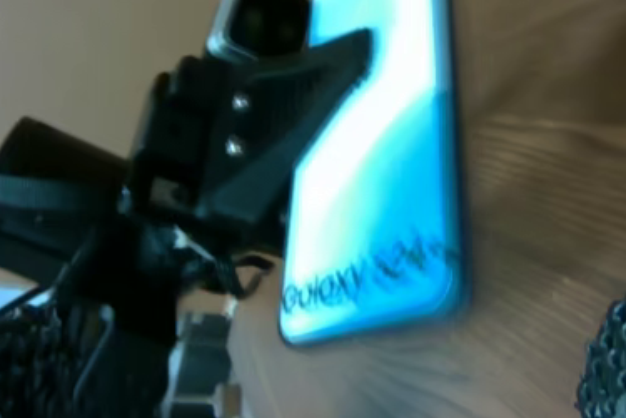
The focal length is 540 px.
How much more must the gripper move forward for its fingers to be level with the phone? In inches, please. Number only. Answer: 1.5
If I wanted my jaws lined up with the phone, how far would I slide sideways? In inches, please. Answer: right: 0.4
